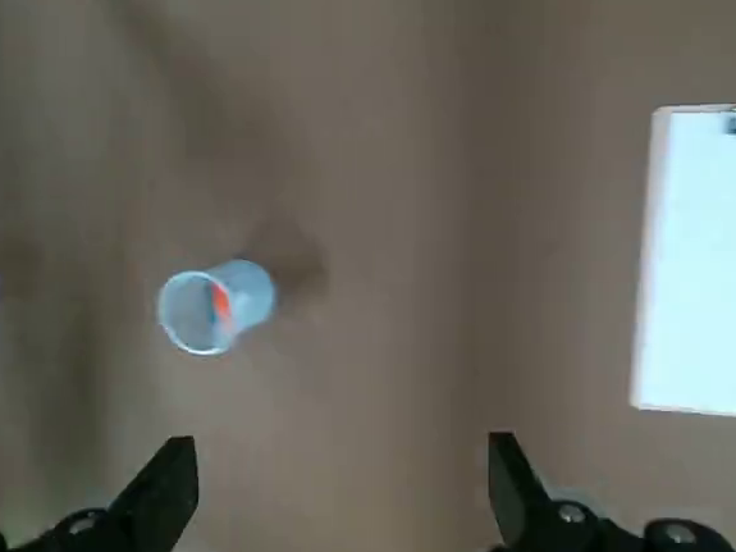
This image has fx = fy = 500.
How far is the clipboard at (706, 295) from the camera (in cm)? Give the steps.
True size ≈ 30.7 cm
Endpoints: (706, 106), (706, 413)
Apparent size = 413 − 106 = 307 px
Depth = focal length × true size ÷ apparent size = 500 × 30.7 ÷ 307 = 50.0 cm
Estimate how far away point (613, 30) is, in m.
0.473
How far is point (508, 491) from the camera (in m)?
0.115
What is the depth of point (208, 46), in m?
0.569
